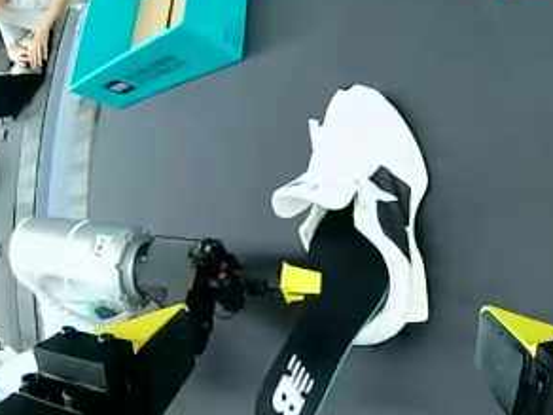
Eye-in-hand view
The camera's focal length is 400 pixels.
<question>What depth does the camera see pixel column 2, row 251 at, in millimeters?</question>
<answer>1351 mm</answer>
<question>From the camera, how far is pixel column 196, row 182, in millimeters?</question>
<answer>652 mm</answer>
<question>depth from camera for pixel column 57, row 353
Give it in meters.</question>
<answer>0.073 m</answer>
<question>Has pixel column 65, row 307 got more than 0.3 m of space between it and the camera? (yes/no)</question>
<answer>yes</answer>
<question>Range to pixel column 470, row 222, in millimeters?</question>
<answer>398 mm</answer>
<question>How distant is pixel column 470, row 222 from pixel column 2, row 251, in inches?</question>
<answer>65.3 in</answer>
